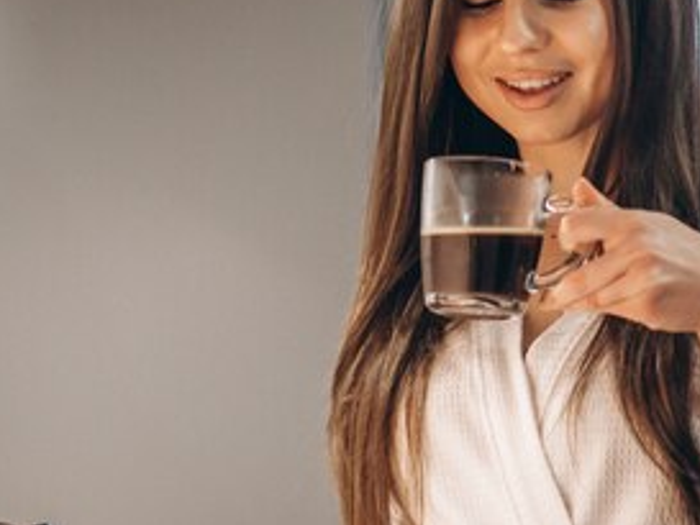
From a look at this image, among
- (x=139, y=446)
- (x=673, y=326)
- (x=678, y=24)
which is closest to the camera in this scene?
(x=673, y=326)

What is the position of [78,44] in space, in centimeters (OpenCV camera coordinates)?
(-35, -28, 270)

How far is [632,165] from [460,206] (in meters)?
0.26

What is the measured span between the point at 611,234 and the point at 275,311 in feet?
4.57

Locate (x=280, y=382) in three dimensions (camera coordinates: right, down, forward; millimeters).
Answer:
(-89, 156, 2673)

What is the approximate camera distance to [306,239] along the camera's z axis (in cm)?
268

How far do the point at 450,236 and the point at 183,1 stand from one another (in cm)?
141

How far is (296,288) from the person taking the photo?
2.68 m

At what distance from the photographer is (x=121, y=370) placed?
2.68 metres

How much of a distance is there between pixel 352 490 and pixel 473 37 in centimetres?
36

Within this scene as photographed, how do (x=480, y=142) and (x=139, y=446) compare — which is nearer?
(x=480, y=142)

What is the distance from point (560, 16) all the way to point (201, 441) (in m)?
1.24

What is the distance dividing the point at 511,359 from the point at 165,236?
119cm

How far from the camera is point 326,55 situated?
2.69m

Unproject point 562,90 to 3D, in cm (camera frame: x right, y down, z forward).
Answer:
(16, -13, 155)

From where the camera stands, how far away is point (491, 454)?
1531 mm

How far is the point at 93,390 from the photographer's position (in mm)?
2683

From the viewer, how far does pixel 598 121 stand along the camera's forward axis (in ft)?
5.20

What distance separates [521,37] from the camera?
1.54m

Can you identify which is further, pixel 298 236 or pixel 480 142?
pixel 298 236

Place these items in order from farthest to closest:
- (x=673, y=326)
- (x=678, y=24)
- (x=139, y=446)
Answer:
(x=139, y=446) → (x=678, y=24) → (x=673, y=326)

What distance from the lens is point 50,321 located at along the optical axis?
2.69 m
